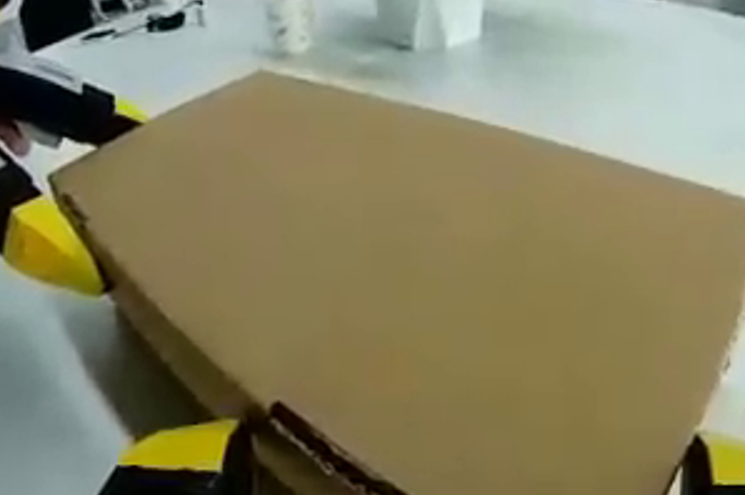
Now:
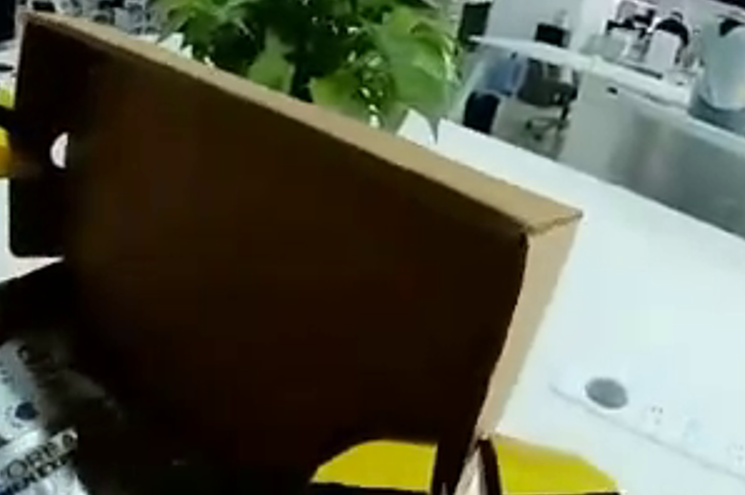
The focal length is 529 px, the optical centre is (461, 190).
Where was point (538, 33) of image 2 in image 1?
out of view
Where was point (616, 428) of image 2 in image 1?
out of view
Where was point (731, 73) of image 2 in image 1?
out of view
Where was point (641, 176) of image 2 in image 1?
out of view
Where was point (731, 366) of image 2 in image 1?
out of view
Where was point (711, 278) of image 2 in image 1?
out of view
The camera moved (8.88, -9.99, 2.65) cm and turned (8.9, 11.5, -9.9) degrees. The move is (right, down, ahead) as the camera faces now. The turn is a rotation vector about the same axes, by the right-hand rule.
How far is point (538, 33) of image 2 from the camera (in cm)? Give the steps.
Match in image 1: out of view, so can't triangulate
Depth by eye ≈ 516.3 cm
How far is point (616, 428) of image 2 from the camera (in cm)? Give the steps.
Match in image 1: out of view, so can't triangulate
Depth by eye ≈ 38.5 cm
